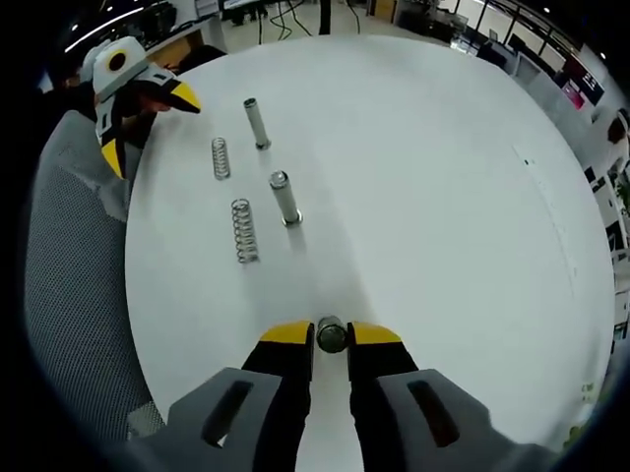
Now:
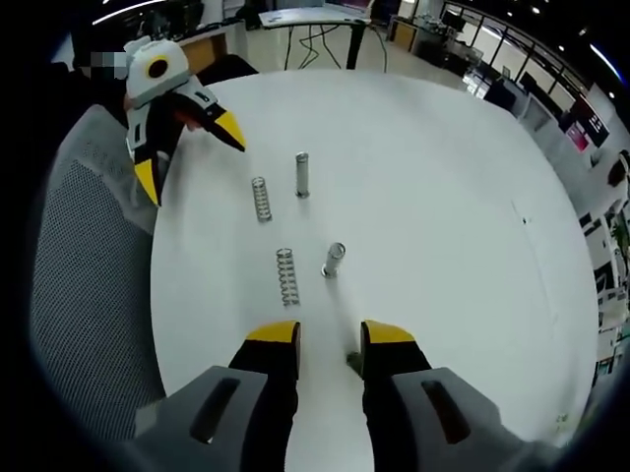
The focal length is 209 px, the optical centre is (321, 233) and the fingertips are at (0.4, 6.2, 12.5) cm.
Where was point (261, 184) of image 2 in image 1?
[221, 144]
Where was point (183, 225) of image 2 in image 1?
[153, 202]
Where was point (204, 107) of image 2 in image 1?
[161, 84]
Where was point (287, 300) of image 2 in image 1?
[245, 257]
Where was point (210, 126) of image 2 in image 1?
[169, 100]
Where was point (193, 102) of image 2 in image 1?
[152, 83]
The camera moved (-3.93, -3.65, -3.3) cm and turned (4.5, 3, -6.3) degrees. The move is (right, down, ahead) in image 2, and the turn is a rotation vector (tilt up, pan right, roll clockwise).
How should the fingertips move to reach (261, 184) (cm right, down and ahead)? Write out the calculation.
Same point in image 1: (221, 144)
Lens distortion: too large to triangulate
Estimated depth ≈ 23.1 cm
Right of the camera ≈ -7.0 cm
Down from the camera ≈ -5.7 cm
From the fingertips = (right, down, depth) - fingertips = (-7.0, -5.7, 23.1) - (0.4, 6.2, 12.5) = (-7.4, -11.9, 10.6) cm
Between the fingers? no
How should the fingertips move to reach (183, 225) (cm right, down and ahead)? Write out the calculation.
Same point in image 1: (153, 202)
Lens distortion: too large to triangulate
Estimated depth ≈ 20.7 cm
Right of the camera ≈ -16.3 cm
Down from the camera ≈ -0.9 cm
From the fingertips = (right, down, depth) - fingertips = (-16.3, -0.9, 20.7) - (0.4, 6.2, 12.5) = (-16.7, -7.1, 8.2) cm
Between the fingers? no
